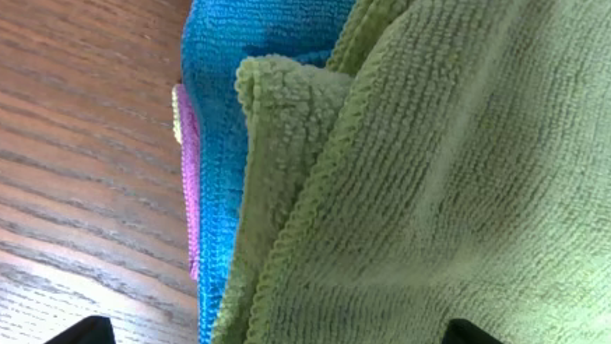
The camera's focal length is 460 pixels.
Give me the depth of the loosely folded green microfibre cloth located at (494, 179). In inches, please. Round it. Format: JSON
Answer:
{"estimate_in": 4}
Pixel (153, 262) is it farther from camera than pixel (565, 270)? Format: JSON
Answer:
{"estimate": true}
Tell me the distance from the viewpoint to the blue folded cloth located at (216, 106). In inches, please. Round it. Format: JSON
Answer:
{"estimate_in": 5}
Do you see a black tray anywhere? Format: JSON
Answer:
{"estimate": false}
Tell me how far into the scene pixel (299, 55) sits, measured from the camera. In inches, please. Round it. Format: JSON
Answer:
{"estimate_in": 5}
